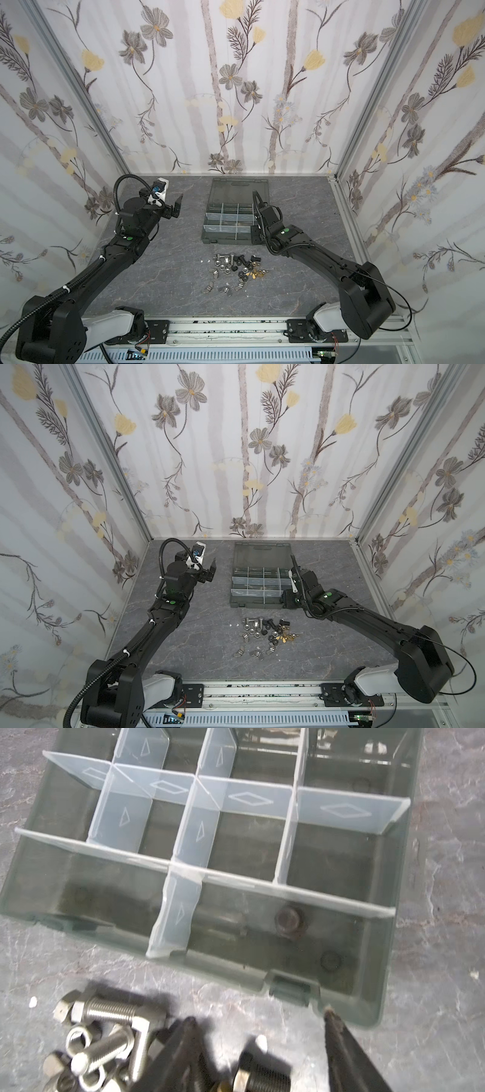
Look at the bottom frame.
Teleop question: on the wrist feed, do I drive up or down to aim at the black screw seen at (265, 1076)?
A: up B: down
B
Teleop question: on the wrist feed, do I drive up or down to aim at the containers seen at (242, 799)?
A: down B: up
B
gripper has to go right for the organizer case seen at (16, 882)?
A: No B: Yes
A
